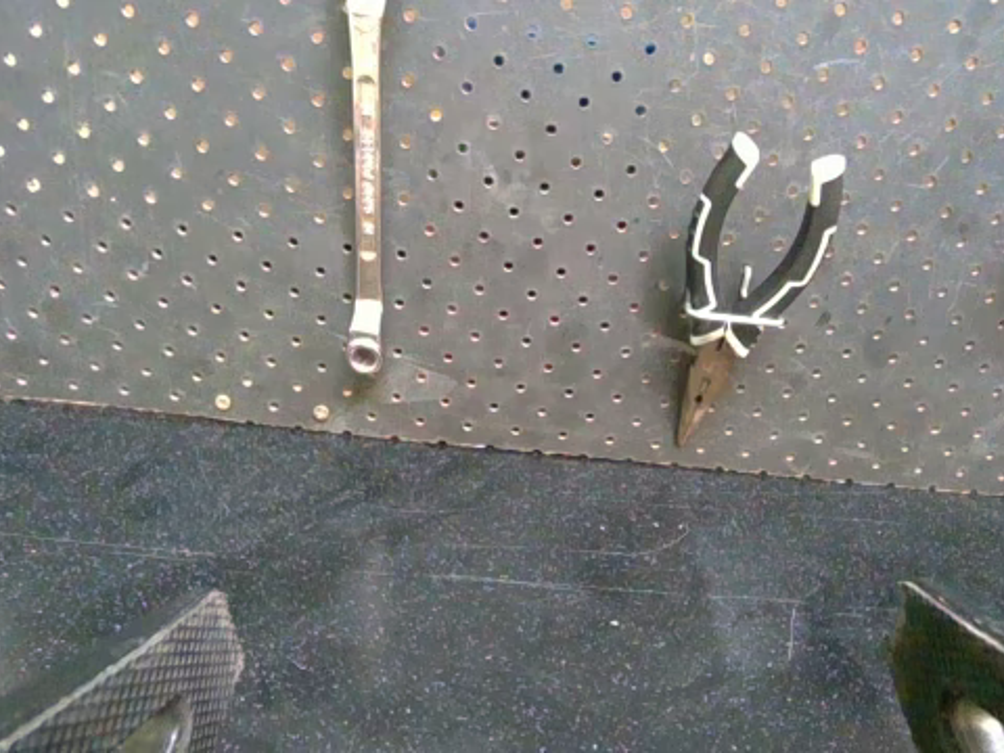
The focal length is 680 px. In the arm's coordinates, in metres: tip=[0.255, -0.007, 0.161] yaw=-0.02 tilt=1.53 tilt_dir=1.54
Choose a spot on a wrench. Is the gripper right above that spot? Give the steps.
Wrench: pixel (364, 189)
Where the gripper would land: below the picture
Offset right in the picture ≈ -0.097 m
Offset up in the picture ≈ 0.238 m
Picture right, in the arm's axes = (cos(yaw), sin(yaw)) = (cos(-0.02), sin(-0.02)) = (1.000, -0.020)
Picture up, in the arm's axes = (-sin(yaw), cos(yaw)) = (0.020, 1.000)
Move = offset right · picture right + offset up · picture up = -0.097 · (1.000, -0.020) + 0.238 · (0.020, 1.000) = (-0.092, 0.240) m
Target = tip + move = (0.255, -0.007) + (-0.092, 0.240) = (0.163, 0.233) m
Distance to move = √((-0.092)² + 0.240²) = 0.257 m
Lined up (within 0.02 m)? 0.257 ≥ 0.02, so no
